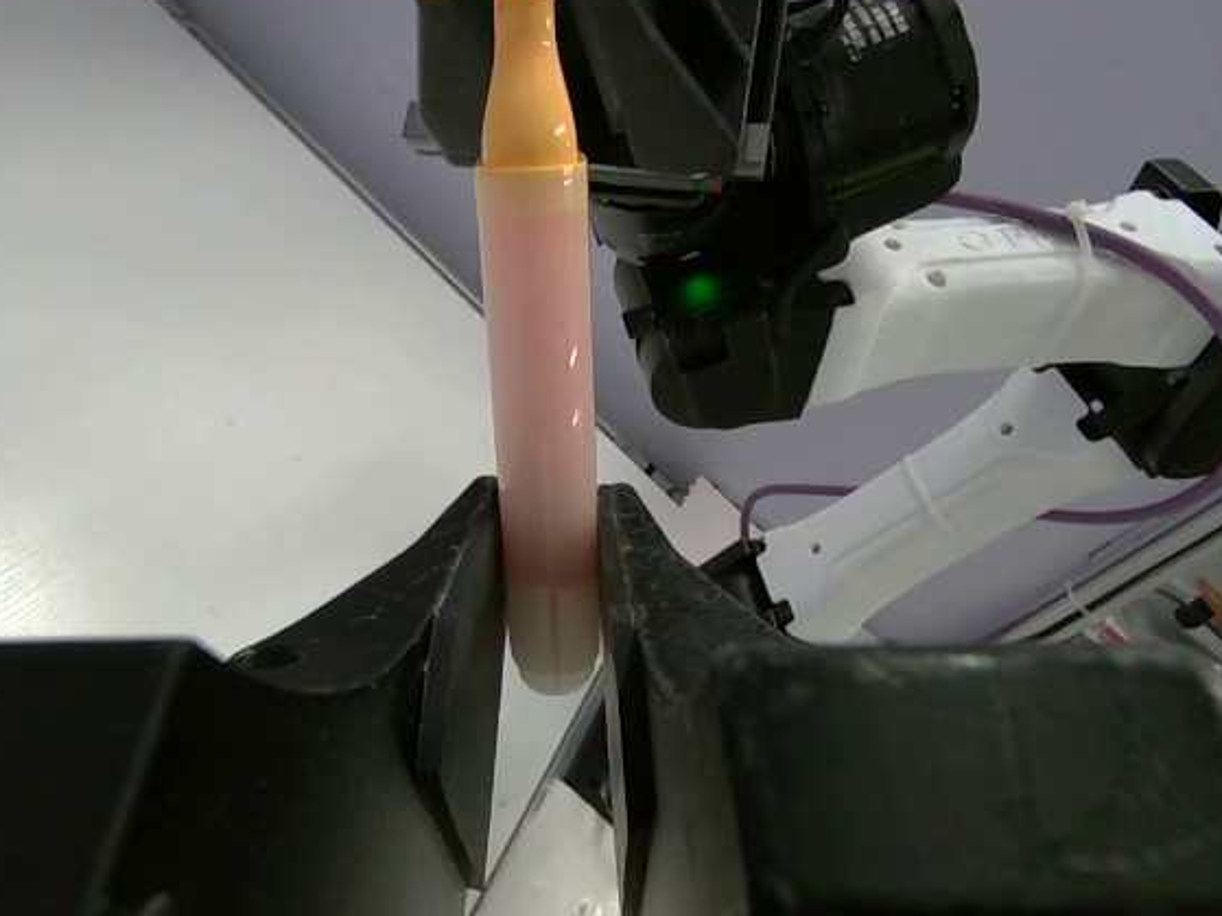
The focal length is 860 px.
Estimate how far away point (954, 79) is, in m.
0.245
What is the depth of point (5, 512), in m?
0.397
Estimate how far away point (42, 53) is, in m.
0.633
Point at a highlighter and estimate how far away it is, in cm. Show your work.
Pixel: (530, 178)
Edge pixels: (486, 320), (588, 316)
Size in pixels = sqrt((588 - 486)**2 + (320 - 316)**2) = 102 px
Actual size ~ 1.3 cm
Depth = focal length * actual size / size in pixels = 860 * 1.3 / 102 = 11.0 cm
